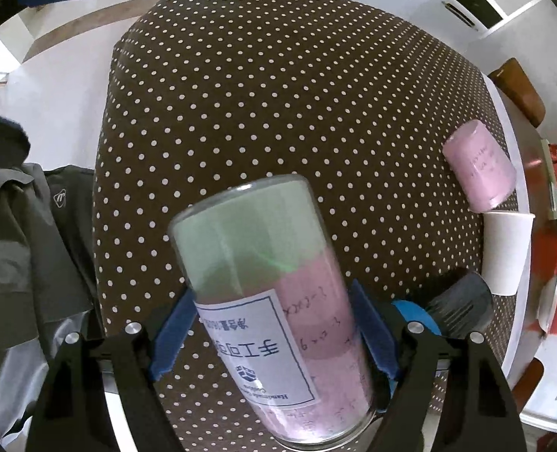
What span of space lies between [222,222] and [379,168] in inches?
5.12

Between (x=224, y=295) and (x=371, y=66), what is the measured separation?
0.710 feet

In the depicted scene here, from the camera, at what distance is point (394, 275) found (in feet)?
0.517

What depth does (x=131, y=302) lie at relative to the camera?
0.383ft

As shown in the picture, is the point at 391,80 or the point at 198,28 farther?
the point at 391,80

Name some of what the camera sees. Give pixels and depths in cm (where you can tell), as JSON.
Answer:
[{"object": "blue bottle", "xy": [449, 312]}, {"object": "cup", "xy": [273, 309], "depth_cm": 7.3}]

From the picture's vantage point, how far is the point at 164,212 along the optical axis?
12.5 centimetres

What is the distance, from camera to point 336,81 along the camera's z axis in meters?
0.154

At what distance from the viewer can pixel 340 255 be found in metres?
0.147

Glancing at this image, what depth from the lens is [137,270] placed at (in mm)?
119

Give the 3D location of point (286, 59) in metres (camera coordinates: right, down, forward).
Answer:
(0.007, -0.126, 0.146)

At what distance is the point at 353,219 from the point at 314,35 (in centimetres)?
16.3

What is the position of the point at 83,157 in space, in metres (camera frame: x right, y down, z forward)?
(-0.633, -0.219, 0.542)

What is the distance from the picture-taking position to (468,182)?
0.525 ft

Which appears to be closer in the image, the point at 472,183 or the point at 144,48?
the point at 144,48

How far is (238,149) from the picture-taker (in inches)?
5.34

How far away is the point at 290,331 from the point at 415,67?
273mm

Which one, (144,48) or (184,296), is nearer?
(184,296)
